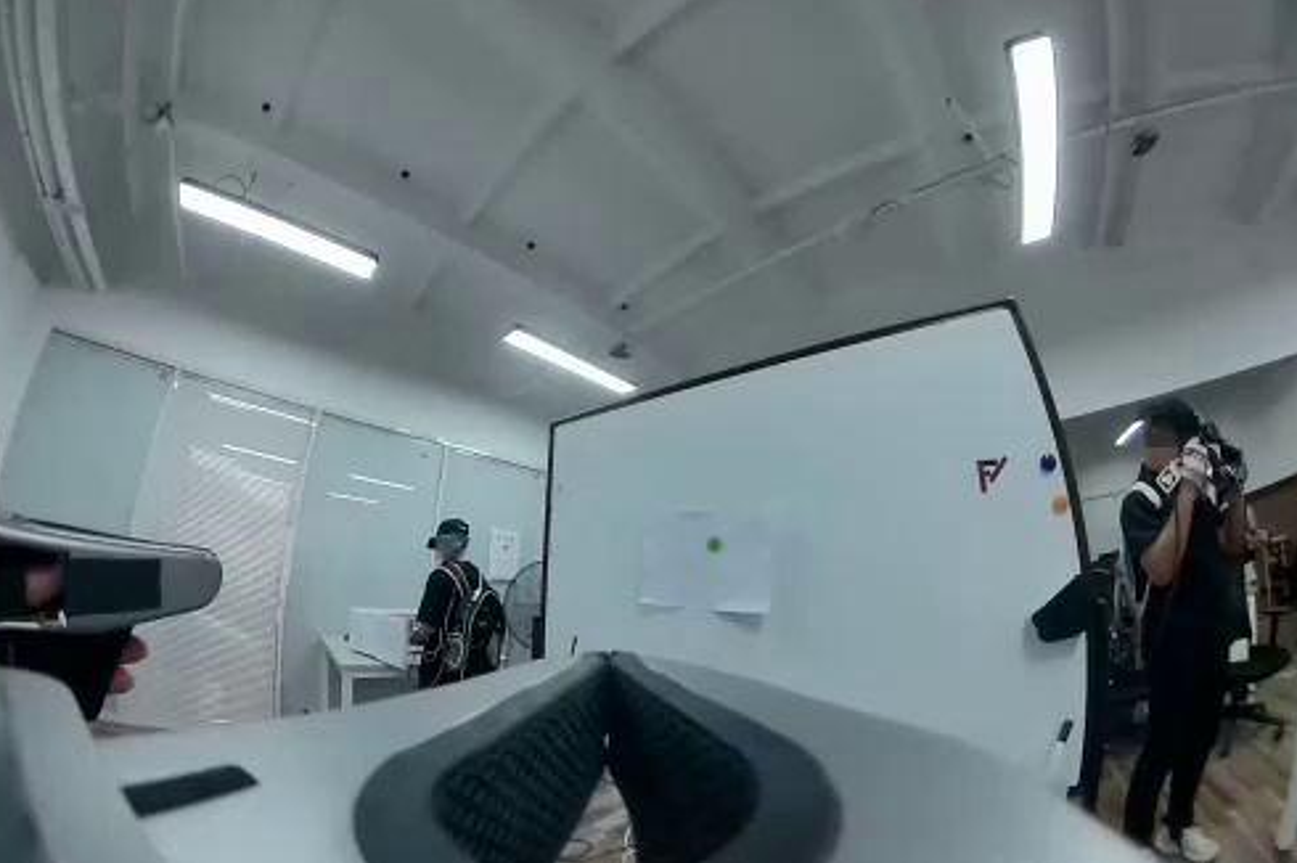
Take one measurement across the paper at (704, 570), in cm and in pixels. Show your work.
True size ~ 21.6 cm
Opposite edges: (704, 512), (704, 610)
Size in the image = 610 - 512 = 98 px
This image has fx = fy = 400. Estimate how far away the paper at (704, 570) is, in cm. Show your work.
Distance = focal length * true size / size in the image = 400 * 21.6 / 98 = 88.2 cm
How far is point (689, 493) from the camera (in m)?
0.92
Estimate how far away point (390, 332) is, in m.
3.51
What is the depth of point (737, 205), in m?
2.69
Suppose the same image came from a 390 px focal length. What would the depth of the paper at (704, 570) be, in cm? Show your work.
Distance = focal length * true size / size in the image = 390 * 21.6 / 98 = 86.0 cm
